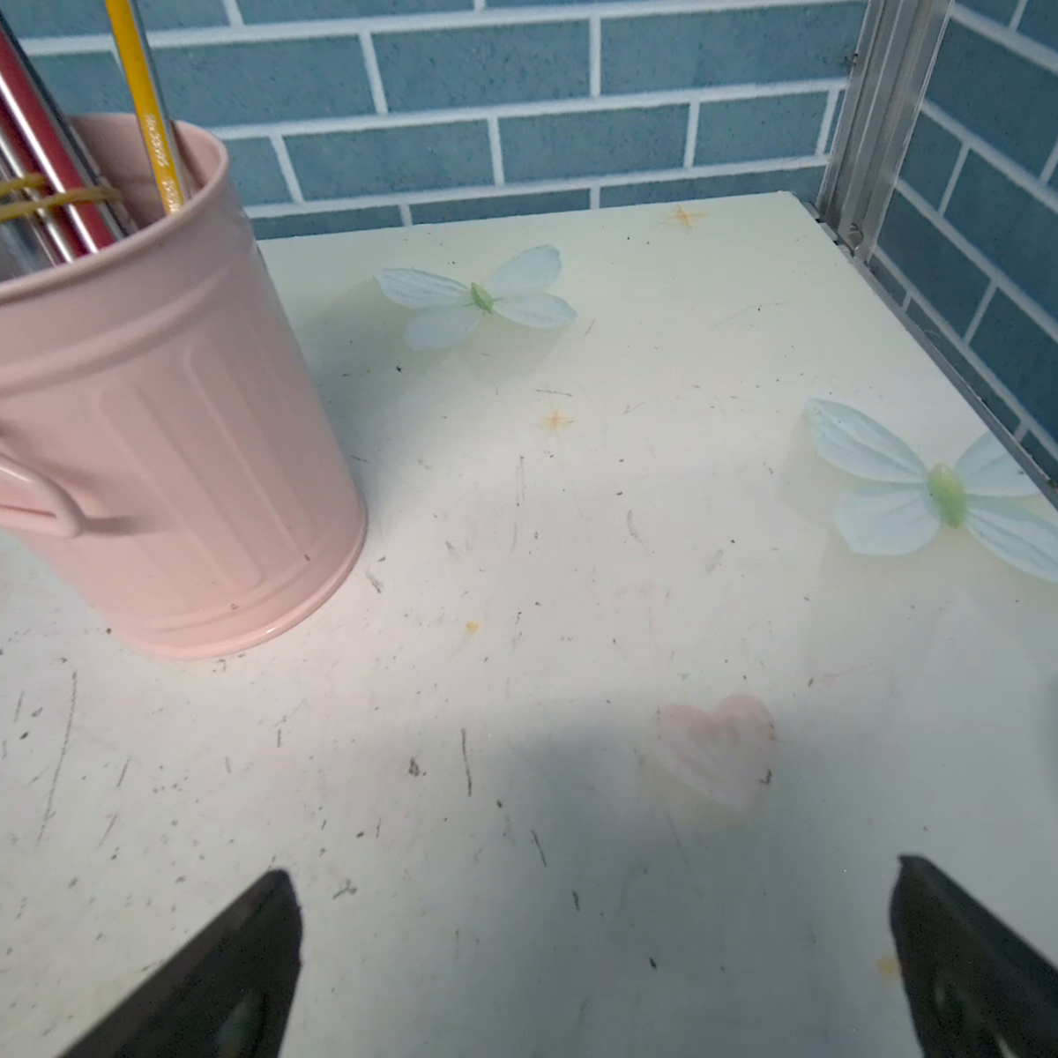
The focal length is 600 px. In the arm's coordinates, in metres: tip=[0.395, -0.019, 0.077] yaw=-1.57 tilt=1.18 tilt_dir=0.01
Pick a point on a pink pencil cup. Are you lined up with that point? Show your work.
Pink pencil cup: at (93, 414)
Going straight down, the gripper lands at: (587, 961)
Gap right in the image ≈ -0.109 m
Gap up in the image ≈ 0.083 m
Image right, in the arm's axes = (cos(yaw), sin(yaw)) = (cos(-1.57), sin(-1.57)) = (0.001, -1.000)
Image up, in the arm's axes = (-sin(yaw), cos(yaw)) = (1.000, 0.001)
Move = gap right × image right + gap up × image up = -0.109 × (0.001, -1.000) + 0.083 × (1.000, 0.001) = (0.083, 0.109) m
New position = tip + move = (0.395, -0.019) + (0.083, 0.109) = (0.478, 0.090) m
Length of the move = √(0.083² + 0.109²) = 0.137 m
Lined up (within 0.02 m)? 0.137 ≥ 0.02, so no
